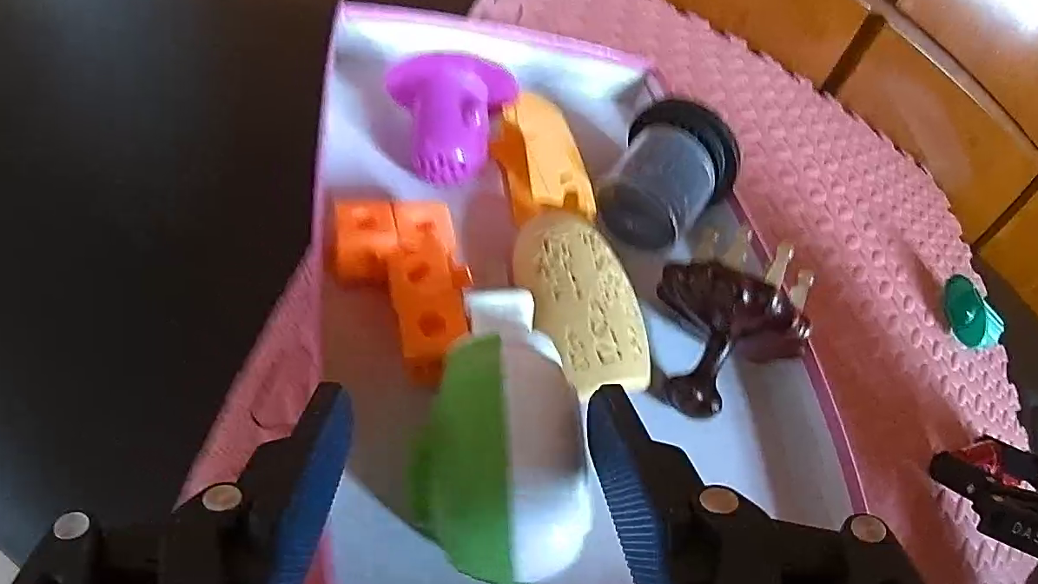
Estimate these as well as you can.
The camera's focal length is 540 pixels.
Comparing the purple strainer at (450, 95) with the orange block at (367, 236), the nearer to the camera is the orange block.
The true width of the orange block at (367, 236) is 2.1 centimeters.
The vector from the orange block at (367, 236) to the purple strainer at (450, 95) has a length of 7.1 centimeters.
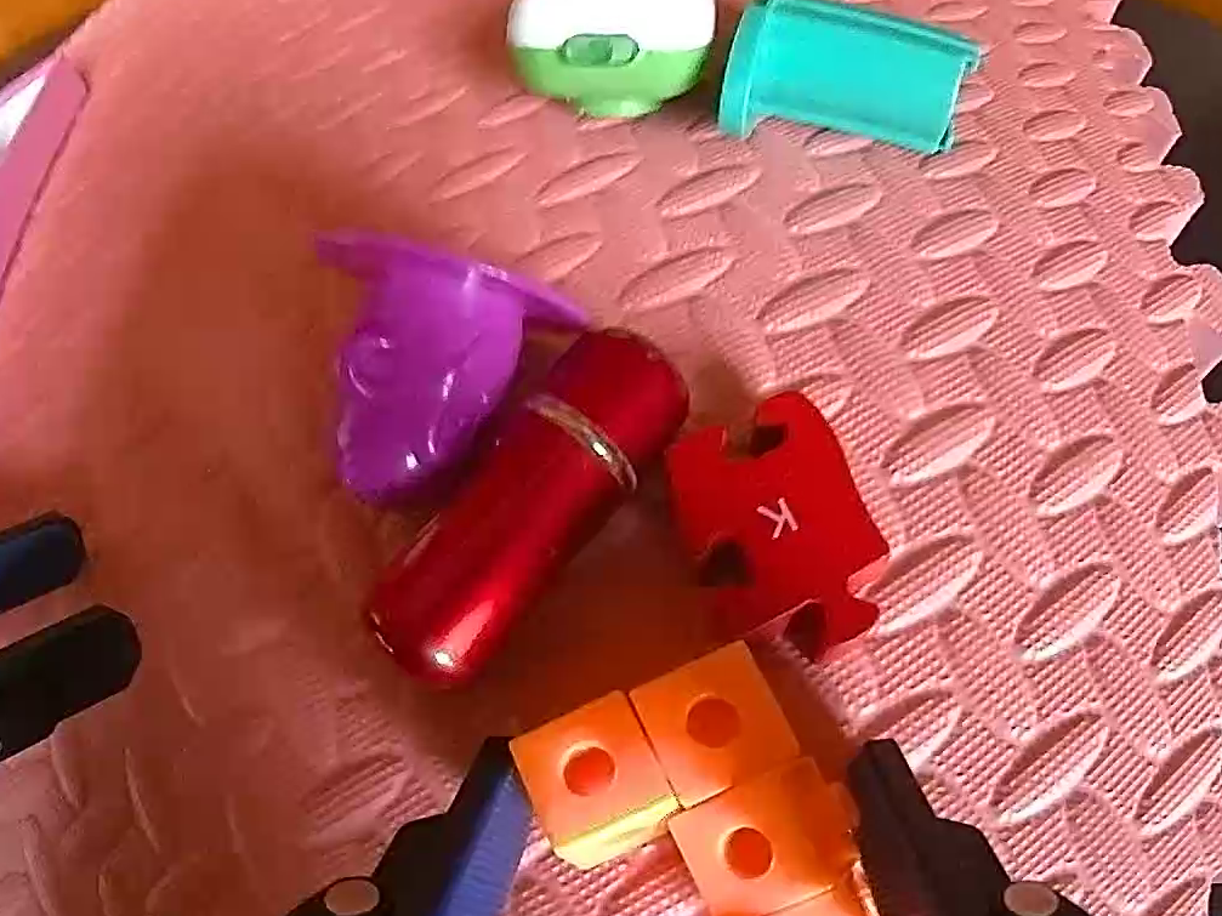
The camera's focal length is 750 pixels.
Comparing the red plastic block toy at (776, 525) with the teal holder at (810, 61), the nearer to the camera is the red plastic block toy.
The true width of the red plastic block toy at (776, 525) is 3.0 centimeters.
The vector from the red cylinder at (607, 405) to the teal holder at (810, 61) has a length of 10.6 centimeters.
